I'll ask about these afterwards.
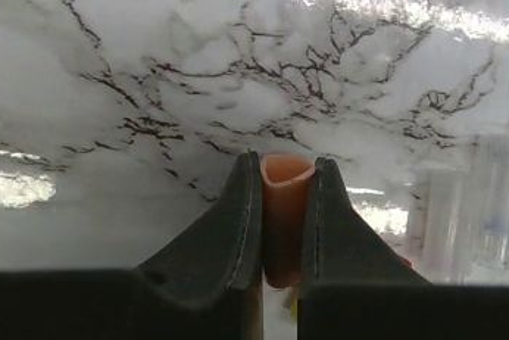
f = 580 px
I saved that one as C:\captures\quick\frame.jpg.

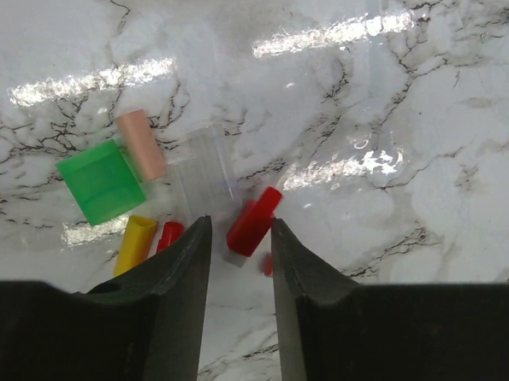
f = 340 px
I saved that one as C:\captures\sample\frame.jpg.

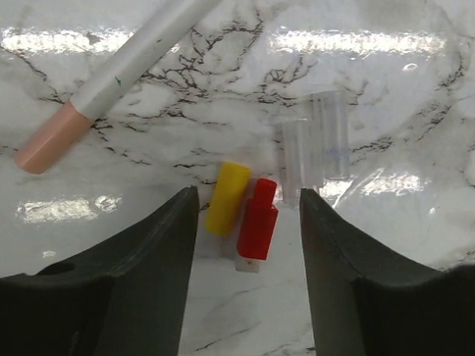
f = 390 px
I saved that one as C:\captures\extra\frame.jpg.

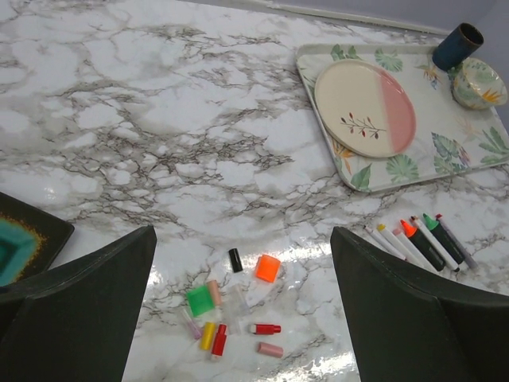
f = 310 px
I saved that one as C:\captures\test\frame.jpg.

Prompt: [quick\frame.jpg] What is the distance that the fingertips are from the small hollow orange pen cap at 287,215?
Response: 3 cm, roughly.

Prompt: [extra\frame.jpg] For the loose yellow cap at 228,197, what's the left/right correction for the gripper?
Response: Roughly 1 cm left for the loose yellow cap at 228,197.

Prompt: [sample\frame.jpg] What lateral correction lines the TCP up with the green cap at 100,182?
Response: Just about 6 cm left.

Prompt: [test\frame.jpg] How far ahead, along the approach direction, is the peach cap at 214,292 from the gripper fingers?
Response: 7 cm more.

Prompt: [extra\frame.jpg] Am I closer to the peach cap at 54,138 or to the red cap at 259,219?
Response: It's the red cap.

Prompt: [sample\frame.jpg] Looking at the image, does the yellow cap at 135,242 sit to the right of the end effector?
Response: No.

